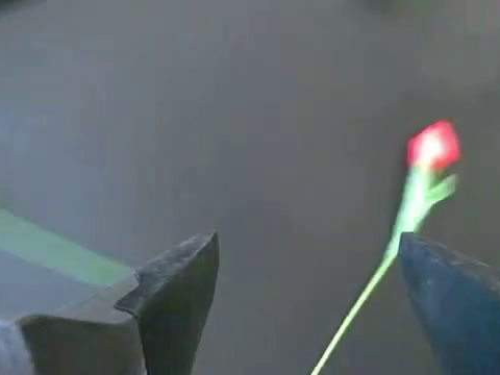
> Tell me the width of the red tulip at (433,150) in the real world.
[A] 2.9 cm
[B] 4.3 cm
[B] 4.3 cm
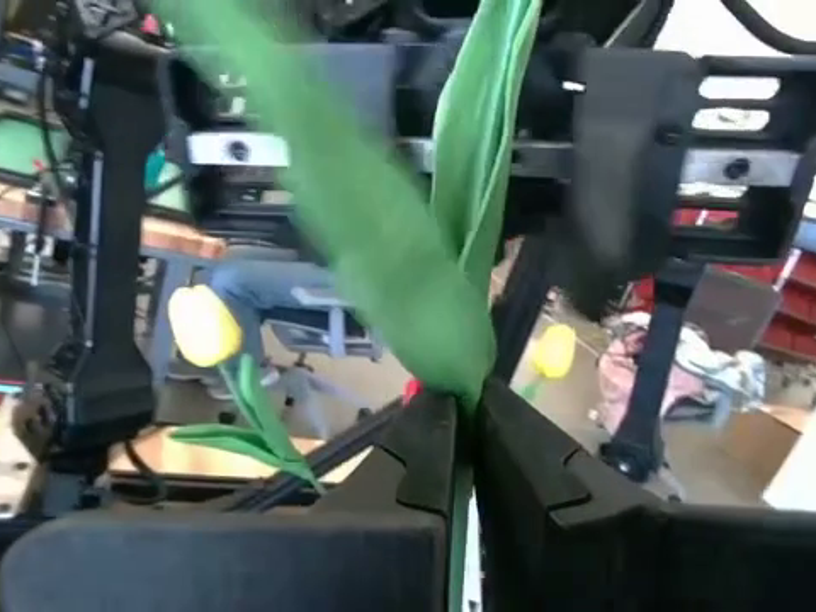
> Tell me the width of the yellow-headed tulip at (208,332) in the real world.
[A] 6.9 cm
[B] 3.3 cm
[B] 3.3 cm
